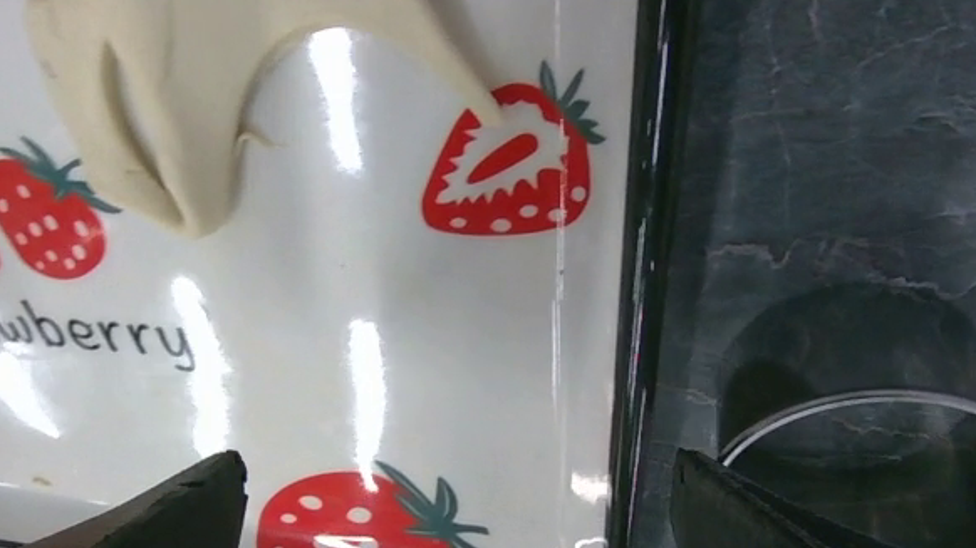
If you want to line up with the ragged pale dough scrap at pixel (156, 46), is it a left or a right move?
Left.
Advance the TCP 30 mm along its approach direction: would it remain short of the ragged pale dough scrap at pixel (156, 46)? (yes/no)
Yes.
